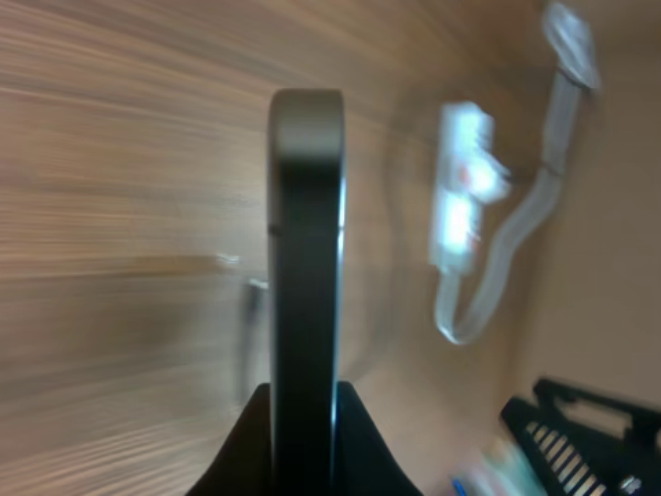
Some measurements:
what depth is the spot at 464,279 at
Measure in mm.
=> 664
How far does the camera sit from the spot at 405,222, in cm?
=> 52.6
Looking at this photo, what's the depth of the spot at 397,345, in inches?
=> 22.4
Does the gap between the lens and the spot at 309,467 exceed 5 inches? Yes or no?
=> no
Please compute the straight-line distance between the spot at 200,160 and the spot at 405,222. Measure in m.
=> 0.274
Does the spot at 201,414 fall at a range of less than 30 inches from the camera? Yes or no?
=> yes
